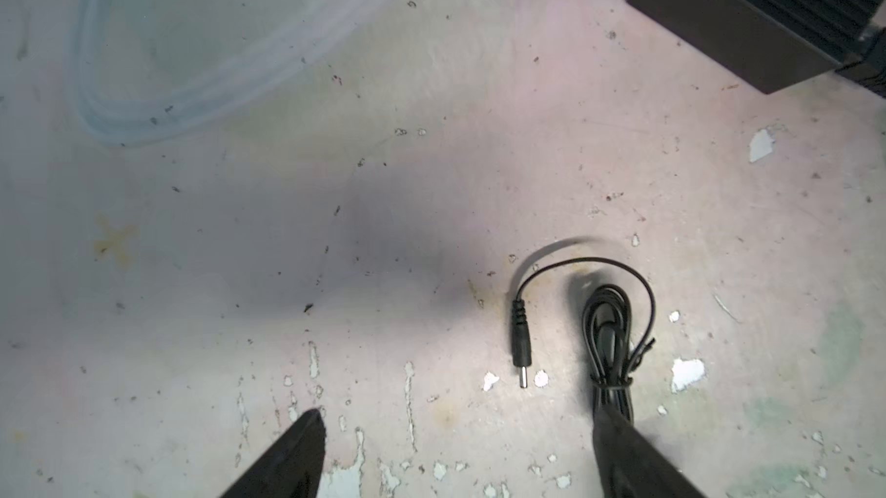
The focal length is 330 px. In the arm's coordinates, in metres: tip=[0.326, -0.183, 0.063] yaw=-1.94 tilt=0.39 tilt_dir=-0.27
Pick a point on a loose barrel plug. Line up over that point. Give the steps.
Loose barrel plug: at (522, 348)
Going straight down, the gripper lands at: (457, 341)
Offset right in the image ≈ 0.029 m
Offset up in the image ≈ -0.001 m
Image right, in the arm's axes = (cos(yaw), sin(yaw)) = (cos(-1.94), sin(-1.94)) = (-0.361, -0.933)
Image up, in the arm's axes = (-sin(yaw), cos(yaw)) = (0.933, -0.361)
Move = offset right × image right + offset up × image up = 0.029 × (-0.361, -0.933) + (-0.001) × (0.933, -0.361) = (-0.011, -0.027) m
New position = tip + move = (0.326, -0.183) + (-0.011, -0.027) = (0.315, -0.210) m
Length of the move = √((-0.011)² + (-0.027)²) = 0.029 m
Lined up before moving (within 0.02 m)? 0.029 ≥ 0.02, so no
